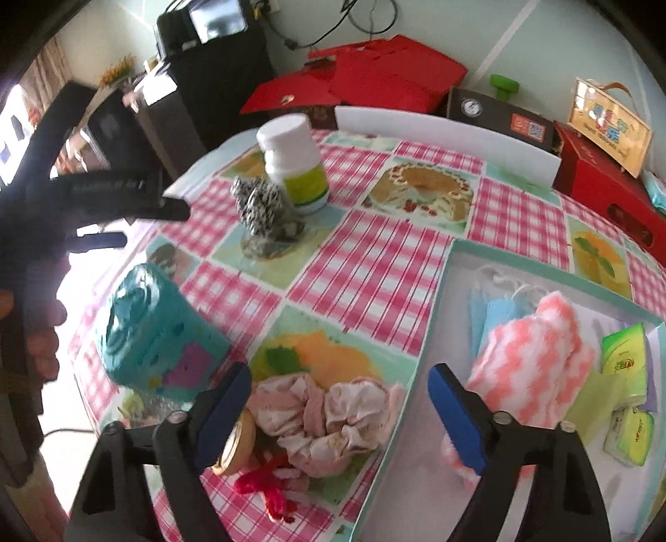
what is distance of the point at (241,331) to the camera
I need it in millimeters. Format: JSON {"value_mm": 202}
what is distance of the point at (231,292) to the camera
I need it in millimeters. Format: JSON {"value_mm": 226}
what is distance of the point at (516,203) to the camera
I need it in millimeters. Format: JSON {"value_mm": 231}
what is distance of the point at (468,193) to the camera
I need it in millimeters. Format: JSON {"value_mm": 248}
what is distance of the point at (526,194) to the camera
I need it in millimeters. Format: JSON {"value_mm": 235}
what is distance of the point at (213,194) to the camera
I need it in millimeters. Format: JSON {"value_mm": 322}
